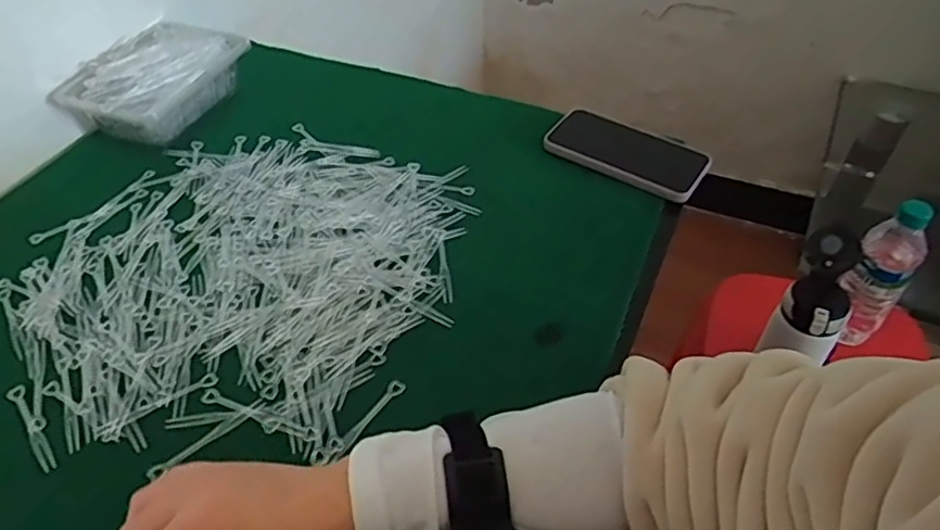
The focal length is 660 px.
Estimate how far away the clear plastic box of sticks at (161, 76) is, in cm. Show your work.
Edges: (48, 99), (249, 41)
Real size ≈ 23.1 cm
Size in pixels = √((249 − 48)² + (99 − 41)²) = 209 px
Distance from the camera = focal length × real size / size in pixels = 660 × 23.1 / 209 = 72.9 cm
